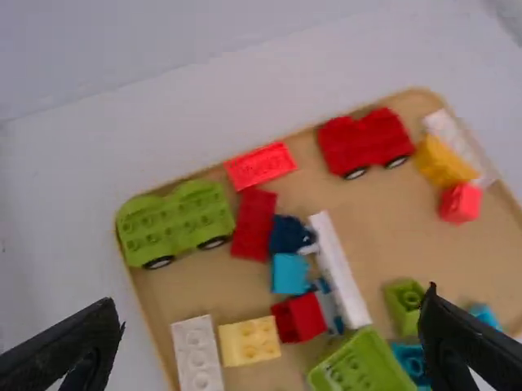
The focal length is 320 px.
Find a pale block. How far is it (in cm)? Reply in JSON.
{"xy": [250, 340], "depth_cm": 25.8}
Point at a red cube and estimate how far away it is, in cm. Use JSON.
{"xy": [461, 204], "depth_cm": 30.4}
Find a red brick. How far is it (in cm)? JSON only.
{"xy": [299, 316], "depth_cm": 26.0}
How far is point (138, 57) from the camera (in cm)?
32.0
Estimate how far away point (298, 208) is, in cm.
31.9
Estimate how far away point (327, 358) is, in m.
0.24
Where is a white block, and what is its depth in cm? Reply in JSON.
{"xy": [196, 358], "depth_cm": 25.4}
